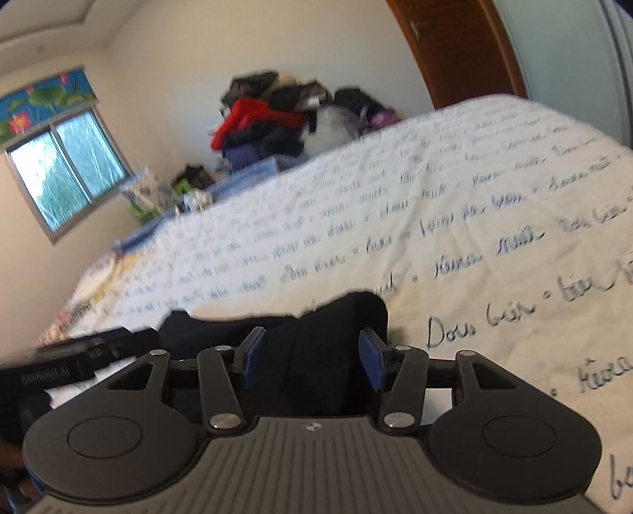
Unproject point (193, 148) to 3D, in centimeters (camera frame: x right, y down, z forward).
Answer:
(-129.6, -128.4, 285.2)

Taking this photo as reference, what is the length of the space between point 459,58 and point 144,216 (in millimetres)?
3158

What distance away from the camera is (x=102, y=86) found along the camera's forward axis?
2.233 m

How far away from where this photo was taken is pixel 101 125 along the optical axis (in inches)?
90.31

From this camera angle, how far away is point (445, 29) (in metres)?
1.609

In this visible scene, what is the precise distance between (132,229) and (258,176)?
205.2cm

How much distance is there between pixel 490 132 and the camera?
0.393m

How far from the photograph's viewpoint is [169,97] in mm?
2497

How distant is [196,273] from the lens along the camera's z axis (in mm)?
516

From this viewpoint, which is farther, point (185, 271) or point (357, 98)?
point (357, 98)

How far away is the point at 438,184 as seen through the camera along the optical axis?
0.340 m

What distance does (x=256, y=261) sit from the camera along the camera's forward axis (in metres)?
0.425

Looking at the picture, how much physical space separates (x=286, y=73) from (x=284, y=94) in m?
0.467

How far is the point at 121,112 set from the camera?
97.46 inches

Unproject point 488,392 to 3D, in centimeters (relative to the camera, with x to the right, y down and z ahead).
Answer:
(4.5, 3.2, 6.0)

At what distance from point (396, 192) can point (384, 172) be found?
9.8 centimetres

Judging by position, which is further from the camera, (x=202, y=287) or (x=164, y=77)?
(x=164, y=77)

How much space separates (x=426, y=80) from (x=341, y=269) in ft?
7.737

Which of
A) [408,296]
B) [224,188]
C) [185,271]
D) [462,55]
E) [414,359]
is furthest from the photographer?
[462,55]

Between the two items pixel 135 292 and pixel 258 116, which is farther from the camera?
pixel 258 116

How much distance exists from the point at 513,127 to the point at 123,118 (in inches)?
139.85

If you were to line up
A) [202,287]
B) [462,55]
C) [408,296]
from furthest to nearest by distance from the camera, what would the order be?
[462,55]
[202,287]
[408,296]

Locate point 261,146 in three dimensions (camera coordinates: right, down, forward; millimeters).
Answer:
(-351, -823, 1884)
